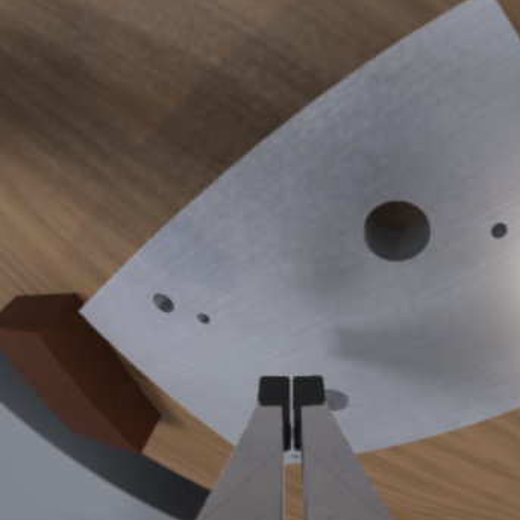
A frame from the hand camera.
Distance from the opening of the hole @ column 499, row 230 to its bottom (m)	0.004
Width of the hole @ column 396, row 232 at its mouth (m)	0.020
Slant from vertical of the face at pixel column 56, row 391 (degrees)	90
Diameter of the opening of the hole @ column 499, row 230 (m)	0.005
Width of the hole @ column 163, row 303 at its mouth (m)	0.010
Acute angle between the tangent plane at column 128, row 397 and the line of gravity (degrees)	0
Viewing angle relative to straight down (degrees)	38
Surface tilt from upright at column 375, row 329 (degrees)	90
